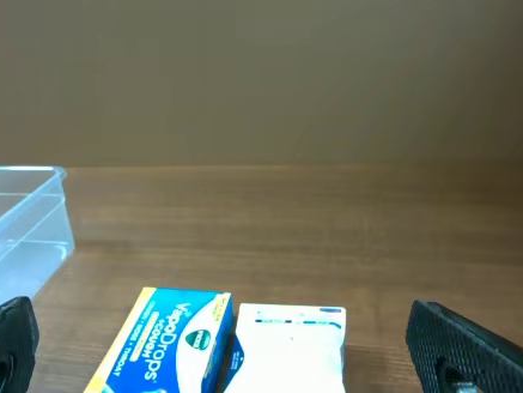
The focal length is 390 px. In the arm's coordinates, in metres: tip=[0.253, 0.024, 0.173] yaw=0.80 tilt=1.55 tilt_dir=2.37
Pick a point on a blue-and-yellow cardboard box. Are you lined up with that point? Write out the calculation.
Blue-and-yellow cardboard box: pixel (165, 345)
Where the gripper would land if lowered vertically: below the image
Error right in the image ≈ -0.060 m
Error up in the image ≈ 0.131 m
Image right, in the arm's axes = (cos(yaw), sin(yaw)) = (cos(0.80), sin(0.80)) = (0.697, 0.717)
Image up, in the arm's axes = (-sin(yaw), cos(yaw)) = (-0.717, 0.697)
Move = error right * image right + error up * image up = -0.060 * (0.697, 0.717) + 0.131 * (-0.717, 0.697) = (-0.136, 0.048) m
Target = tip + move = (0.253, 0.024) + (-0.136, 0.048) = (0.117, 0.072) m
Length of the move = sqrt((-0.136)^2 + 0.048^2) = 0.144 m
Lined up (within 0.02 m)? 0.144 >= 0.02, so no
